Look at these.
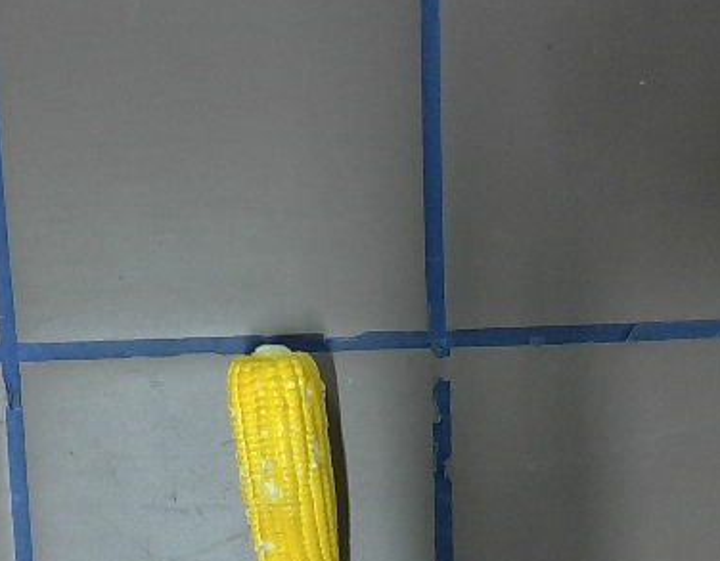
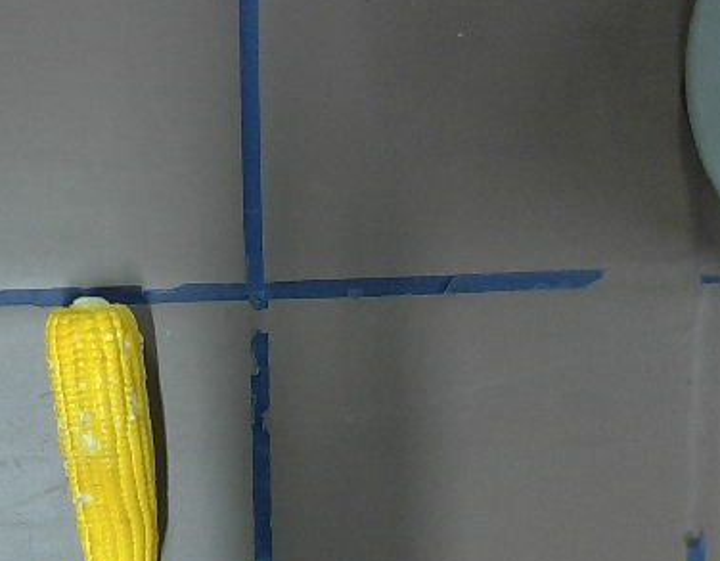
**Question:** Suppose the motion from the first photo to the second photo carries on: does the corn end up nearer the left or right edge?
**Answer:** left

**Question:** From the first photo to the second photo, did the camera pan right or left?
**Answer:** right

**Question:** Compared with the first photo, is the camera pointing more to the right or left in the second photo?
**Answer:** right

